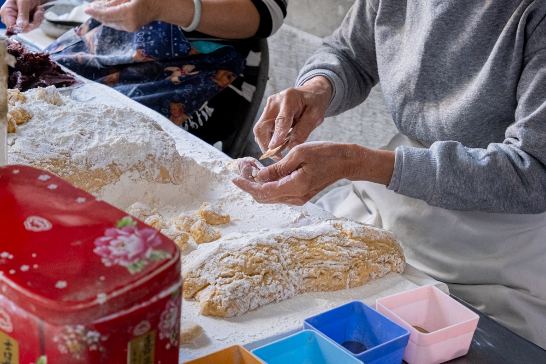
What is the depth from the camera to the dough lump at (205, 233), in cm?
115.4
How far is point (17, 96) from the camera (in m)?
1.410
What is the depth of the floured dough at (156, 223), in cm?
118.1
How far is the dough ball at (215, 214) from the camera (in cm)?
124.8
